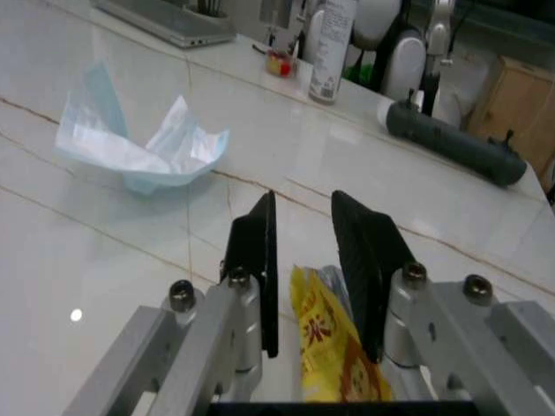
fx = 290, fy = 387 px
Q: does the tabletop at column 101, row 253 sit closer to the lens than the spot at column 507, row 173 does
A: Yes
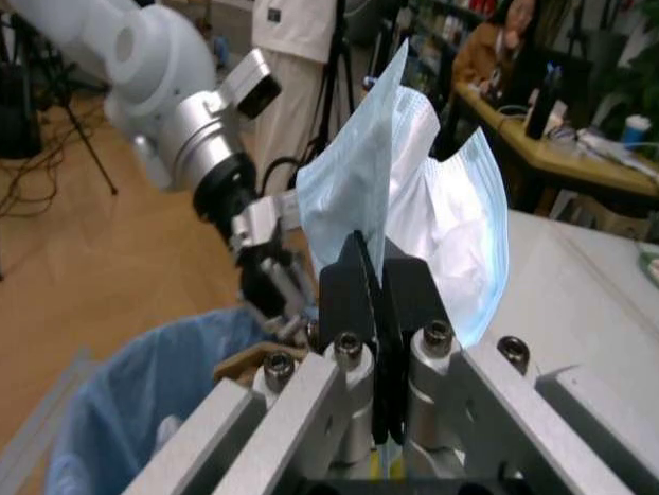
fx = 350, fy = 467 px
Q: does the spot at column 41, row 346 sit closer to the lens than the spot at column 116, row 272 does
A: Yes
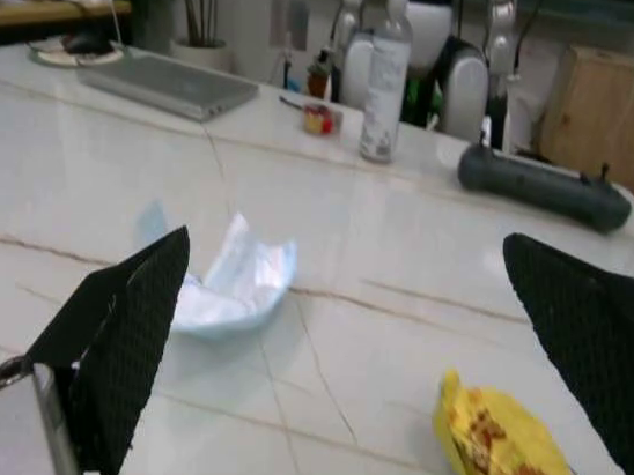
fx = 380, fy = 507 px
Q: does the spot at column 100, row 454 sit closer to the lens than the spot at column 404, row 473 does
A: Yes
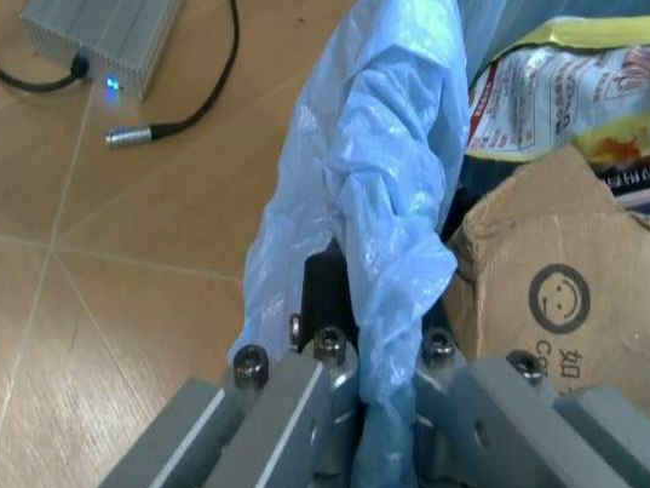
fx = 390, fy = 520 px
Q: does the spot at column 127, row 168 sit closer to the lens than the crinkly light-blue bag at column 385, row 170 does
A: No
